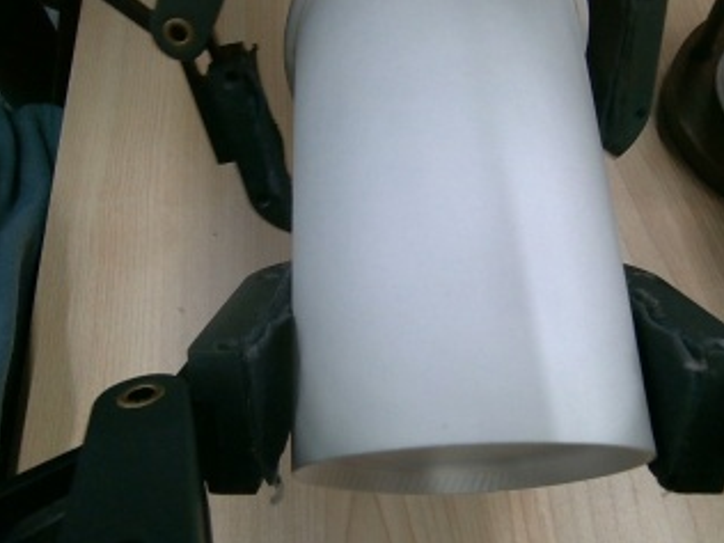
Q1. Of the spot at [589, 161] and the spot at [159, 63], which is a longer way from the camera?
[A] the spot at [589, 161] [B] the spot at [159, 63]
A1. [B] the spot at [159, 63]

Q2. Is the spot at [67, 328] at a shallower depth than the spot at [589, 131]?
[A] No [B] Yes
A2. [A] No

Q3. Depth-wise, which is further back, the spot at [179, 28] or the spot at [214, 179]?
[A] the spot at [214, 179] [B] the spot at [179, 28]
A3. [A] the spot at [214, 179]

